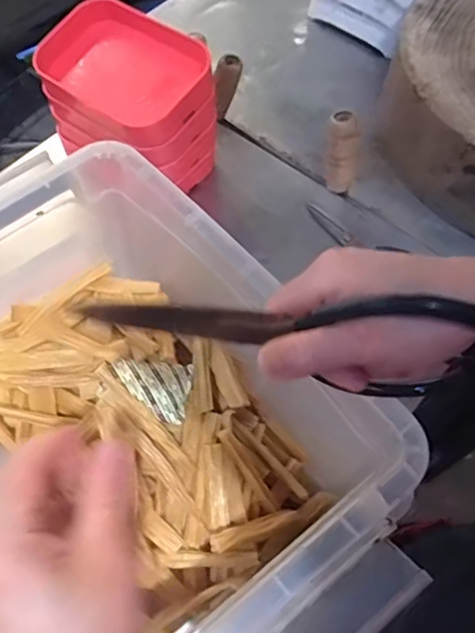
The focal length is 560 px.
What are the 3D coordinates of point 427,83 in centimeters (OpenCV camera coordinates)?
(19.5, -24.4, 61.9)

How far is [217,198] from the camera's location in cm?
67.8

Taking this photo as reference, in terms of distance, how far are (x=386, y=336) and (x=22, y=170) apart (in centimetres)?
37.2

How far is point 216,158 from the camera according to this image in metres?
0.685

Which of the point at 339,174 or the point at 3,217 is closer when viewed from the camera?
the point at 3,217

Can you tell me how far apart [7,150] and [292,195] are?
3.912 feet

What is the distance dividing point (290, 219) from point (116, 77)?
0.247m

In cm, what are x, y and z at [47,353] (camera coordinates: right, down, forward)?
(-17.1, 3.3, 48.8)

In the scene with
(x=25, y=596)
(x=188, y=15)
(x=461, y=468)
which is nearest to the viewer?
(x=25, y=596)

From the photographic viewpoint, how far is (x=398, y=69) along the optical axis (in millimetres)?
634

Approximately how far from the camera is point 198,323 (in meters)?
0.308

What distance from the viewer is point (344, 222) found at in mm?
643

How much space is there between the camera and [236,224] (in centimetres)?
67.2

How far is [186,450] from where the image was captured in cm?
45.7

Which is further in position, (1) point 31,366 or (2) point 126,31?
(2) point 126,31

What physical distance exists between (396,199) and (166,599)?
1.659 ft

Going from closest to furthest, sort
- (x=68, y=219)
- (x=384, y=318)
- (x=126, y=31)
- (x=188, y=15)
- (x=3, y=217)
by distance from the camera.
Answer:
(x=384, y=318) < (x=3, y=217) < (x=68, y=219) < (x=126, y=31) < (x=188, y=15)

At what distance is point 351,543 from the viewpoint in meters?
0.334

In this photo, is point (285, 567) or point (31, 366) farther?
point (31, 366)

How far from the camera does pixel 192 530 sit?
43.8cm

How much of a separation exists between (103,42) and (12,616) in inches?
22.90

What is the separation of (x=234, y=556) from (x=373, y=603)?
11.9 centimetres

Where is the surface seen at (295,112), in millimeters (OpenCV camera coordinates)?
(70, -261, 738)
